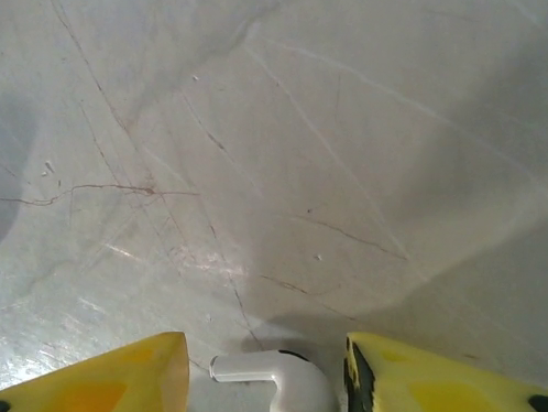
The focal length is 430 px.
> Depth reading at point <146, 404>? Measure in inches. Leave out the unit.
2.6
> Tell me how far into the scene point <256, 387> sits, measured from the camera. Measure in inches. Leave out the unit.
4.3
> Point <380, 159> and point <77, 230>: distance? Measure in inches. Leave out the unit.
3.4
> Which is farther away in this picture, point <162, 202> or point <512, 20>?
point <162, 202>
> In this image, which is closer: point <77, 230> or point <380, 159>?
point <380, 159>
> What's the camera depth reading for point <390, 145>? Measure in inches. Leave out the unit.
3.2
